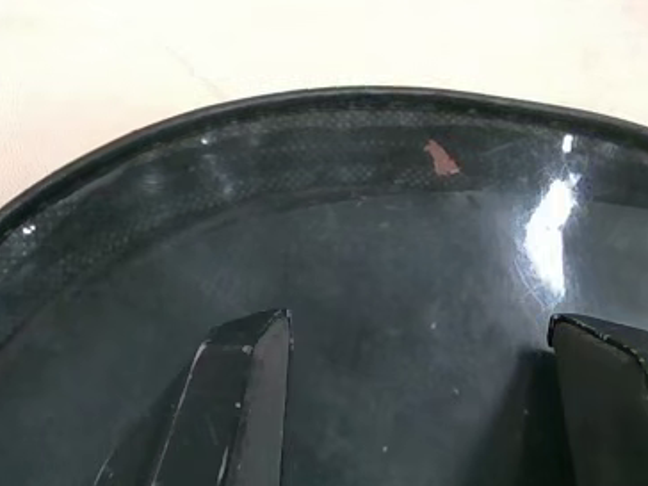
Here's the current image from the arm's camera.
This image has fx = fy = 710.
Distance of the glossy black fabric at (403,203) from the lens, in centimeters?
12.5 cm

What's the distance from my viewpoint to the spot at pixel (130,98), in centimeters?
15.4 cm

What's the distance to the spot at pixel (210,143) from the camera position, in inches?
5.0 in

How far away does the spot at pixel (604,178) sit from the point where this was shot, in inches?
4.8 in

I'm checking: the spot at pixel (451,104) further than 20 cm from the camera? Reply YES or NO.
NO

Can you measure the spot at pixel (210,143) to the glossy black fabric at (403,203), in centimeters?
3.5 cm

